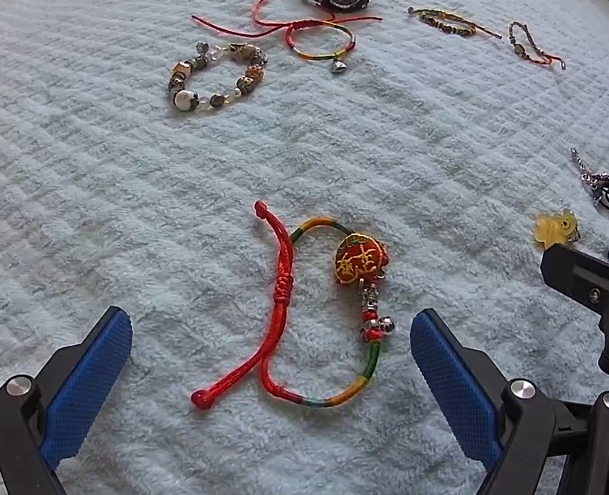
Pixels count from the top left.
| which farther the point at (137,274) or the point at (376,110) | the point at (376,110) |
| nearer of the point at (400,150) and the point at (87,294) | the point at (87,294) |
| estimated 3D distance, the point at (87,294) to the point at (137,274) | 23 millimetres |
